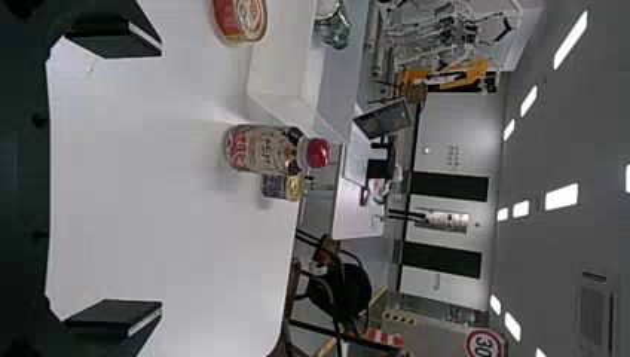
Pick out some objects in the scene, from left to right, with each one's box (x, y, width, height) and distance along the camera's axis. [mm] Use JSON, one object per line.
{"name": "plastic bottle with red cap", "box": [223, 125, 107, 51], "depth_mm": 400}
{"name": "small yellow can", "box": [262, 173, 43, 29], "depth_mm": 515}
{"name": "black chair", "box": [269, 231, 131, 126], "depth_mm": 1702}
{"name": "clear glass jar", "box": [315, 0, 36, 51], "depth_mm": 611}
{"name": "laptop", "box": [354, 98, 59, 42], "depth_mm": 1396}

